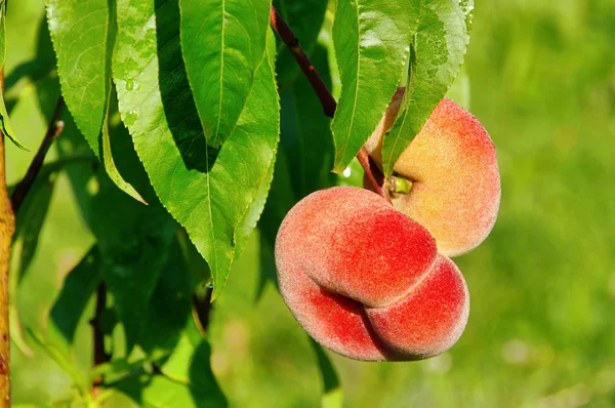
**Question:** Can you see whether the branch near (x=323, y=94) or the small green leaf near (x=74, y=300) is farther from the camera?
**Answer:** small green leaf

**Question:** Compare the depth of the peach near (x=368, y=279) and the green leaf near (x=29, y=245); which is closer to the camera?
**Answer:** peach

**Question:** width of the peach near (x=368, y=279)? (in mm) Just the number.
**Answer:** 68

